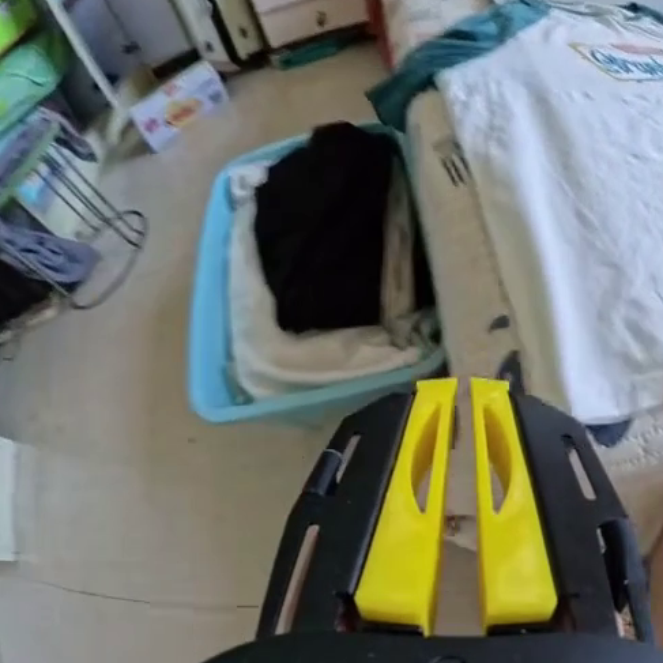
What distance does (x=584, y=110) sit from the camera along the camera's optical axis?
0.928 feet

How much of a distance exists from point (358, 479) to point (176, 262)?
117.4 centimetres

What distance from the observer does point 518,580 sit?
0.053 meters

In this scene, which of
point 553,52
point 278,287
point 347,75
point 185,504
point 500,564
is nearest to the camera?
point 500,564

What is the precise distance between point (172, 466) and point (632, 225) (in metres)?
0.949

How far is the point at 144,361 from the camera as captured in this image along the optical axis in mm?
1006

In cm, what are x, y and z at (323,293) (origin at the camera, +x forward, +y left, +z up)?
(55.7, 1.3, 5.4)

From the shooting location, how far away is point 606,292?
194 millimetres

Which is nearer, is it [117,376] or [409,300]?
[409,300]

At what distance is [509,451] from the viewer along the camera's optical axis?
8.1 cm

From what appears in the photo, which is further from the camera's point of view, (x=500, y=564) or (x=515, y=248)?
(x=515, y=248)

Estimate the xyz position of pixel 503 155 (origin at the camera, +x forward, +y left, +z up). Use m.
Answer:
(0.290, -0.137, 0.156)

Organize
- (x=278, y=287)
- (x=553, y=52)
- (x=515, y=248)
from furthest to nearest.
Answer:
(x=278, y=287), (x=553, y=52), (x=515, y=248)

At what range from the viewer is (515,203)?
25.5 centimetres

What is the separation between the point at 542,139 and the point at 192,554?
93.6cm

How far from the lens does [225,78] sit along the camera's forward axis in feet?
5.259

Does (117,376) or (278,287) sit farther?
(117,376)

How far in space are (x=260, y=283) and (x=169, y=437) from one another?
0.479 meters

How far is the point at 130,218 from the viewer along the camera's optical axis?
1334 millimetres

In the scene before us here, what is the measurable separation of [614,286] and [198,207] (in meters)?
1.252

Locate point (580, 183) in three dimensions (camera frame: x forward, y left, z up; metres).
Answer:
(0.242, -0.183, 0.123)

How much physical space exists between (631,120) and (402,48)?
0.420m

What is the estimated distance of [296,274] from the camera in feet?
1.881
